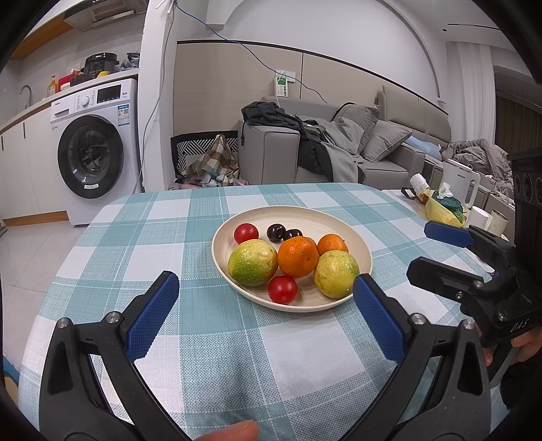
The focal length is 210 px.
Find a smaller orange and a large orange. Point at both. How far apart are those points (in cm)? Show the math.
Smaller orange: at (332, 242), depth ≈ 22.8 cm
Large orange: at (298, 256), depth ≈ 18.5 cm
Difference in the image plane ≈ 4.7 cm
Depth difference = 22.8 − 18.5 = 4.3 cm
Distance = √(difference in the image plane² + depth difference²) = √(4.7² + 4.3²) = 6.4 cm
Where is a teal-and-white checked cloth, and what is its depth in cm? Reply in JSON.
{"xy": [226, 359], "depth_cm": 13.9}
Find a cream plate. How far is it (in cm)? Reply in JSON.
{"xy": [315, 224], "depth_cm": 31.7}
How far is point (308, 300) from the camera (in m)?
0.197
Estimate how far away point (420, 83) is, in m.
1.730
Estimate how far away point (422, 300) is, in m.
0.186
